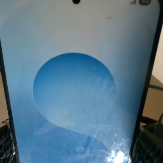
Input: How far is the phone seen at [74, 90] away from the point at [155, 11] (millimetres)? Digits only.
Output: 53
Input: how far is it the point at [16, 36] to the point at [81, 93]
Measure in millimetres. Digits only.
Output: 43
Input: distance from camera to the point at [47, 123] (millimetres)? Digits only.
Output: 86
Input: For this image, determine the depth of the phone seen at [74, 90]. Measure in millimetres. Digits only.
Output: 79
